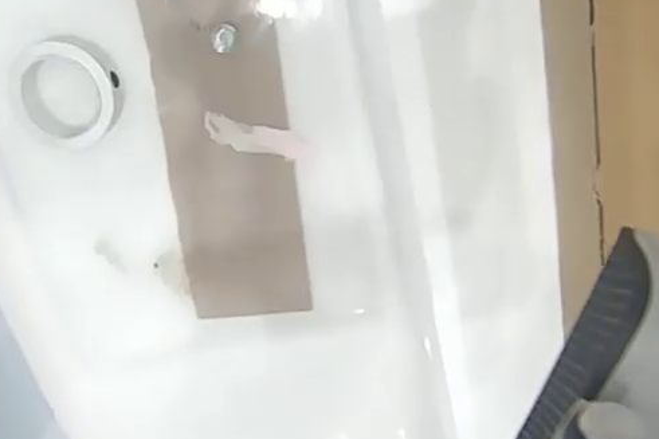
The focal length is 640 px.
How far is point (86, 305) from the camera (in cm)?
34.3
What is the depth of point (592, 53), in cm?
21.3
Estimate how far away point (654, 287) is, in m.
0.09
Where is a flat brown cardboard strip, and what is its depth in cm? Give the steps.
Location: (223, 163)
Endpoints: (154, 97), (282, 73)
Size in pixels = √((282 - 154)² + (97 - 73)²) = 130 px
Real size ≈ 5.9 cm
Distance from the camera = focal length · real size / size in pixels = 640 · 5.9 / 130 = 29.0 cm
